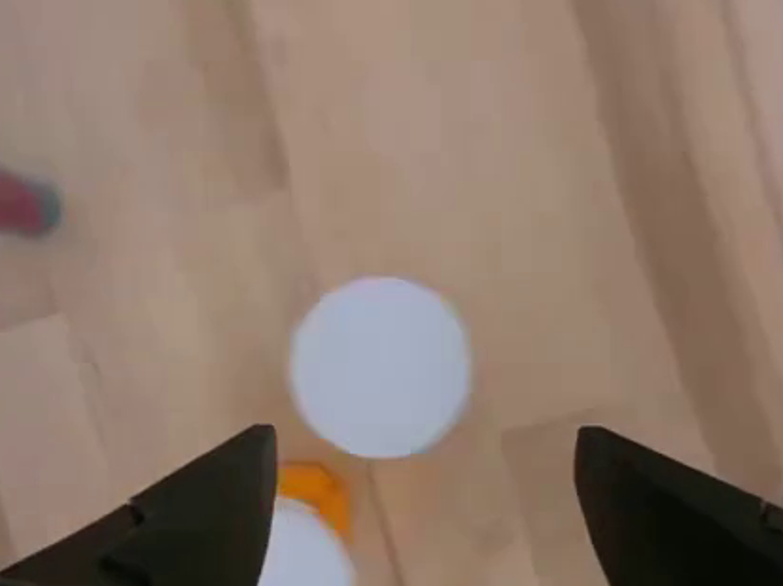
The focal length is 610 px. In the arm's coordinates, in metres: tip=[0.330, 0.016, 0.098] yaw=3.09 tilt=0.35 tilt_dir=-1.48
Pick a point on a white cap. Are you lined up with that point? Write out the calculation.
White cap: pixel (381, 369)
Going straight down, the gripper lands at: (428, 418)
Gap right in the image ~ -0.012 m
Gap up in the image ~ 0.011 m
Image right, in the arm's axes = (cos(yaw), sin(yaw)) = (cos(3.09), sin(3.09)) = (-0.999, 0.052)
Image up, in the arm's axes = (-sin(yaw), cos(yaw)) = (-0.052, -0.999)
Move = gap right * image right + gap up * image up = -0.012 * (-0.999, 0.052) + 0.011 * (-0.052, -0.999) = (0.011, -0.012) m
New position = tip + move = (0.330, 0.016) + (0.011, -0.012) = (0.341, 0.004) m
Length of the move = sqrt(0.011**2 + (-0.012)**2) = 0.016 m
Lined up (within 0.02 m)? 0.016 < 0.02, so yes
